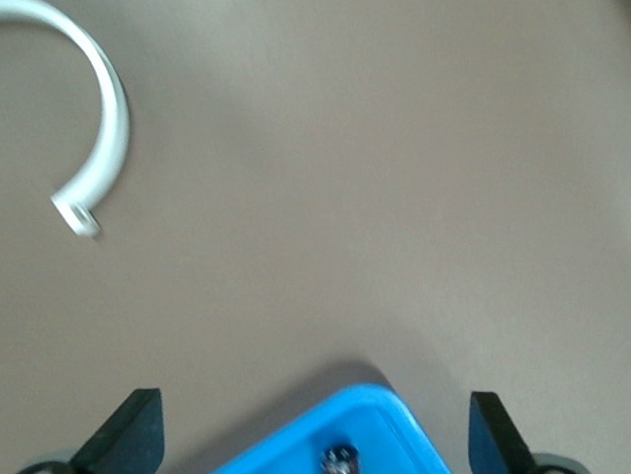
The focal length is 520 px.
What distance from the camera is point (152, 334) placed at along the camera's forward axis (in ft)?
1.351

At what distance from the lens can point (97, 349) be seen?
413 mm

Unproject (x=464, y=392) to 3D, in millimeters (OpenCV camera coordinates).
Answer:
(121, 125, 417)

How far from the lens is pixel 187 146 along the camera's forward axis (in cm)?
39.7

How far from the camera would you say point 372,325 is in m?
0.411

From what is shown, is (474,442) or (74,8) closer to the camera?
(474,442)

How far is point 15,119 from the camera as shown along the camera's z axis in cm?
39.5

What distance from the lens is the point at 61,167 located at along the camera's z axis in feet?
1.307

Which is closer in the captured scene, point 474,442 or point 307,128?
point 474,442

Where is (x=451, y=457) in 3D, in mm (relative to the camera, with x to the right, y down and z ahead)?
(111, 179, 422)

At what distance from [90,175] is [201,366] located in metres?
0.165

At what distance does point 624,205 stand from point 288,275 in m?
0.275

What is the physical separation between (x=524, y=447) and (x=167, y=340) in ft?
1.107

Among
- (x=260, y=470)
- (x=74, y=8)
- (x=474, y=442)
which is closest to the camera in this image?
(x=474, y=442)

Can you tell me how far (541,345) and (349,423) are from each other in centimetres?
16.7

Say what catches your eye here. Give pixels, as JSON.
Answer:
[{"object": "white half-ring clamp", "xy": [112, 121]}]

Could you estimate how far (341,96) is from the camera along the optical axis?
39.4 centimetres

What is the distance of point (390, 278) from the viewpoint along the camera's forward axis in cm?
40.8
